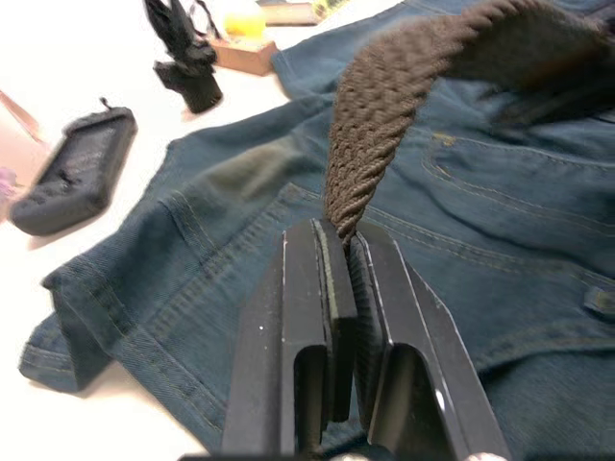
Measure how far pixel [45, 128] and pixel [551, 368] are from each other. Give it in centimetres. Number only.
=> 54.7
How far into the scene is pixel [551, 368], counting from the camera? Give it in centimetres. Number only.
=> 15.3
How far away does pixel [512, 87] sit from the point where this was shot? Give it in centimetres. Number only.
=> 13.3
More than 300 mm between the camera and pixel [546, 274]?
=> No.
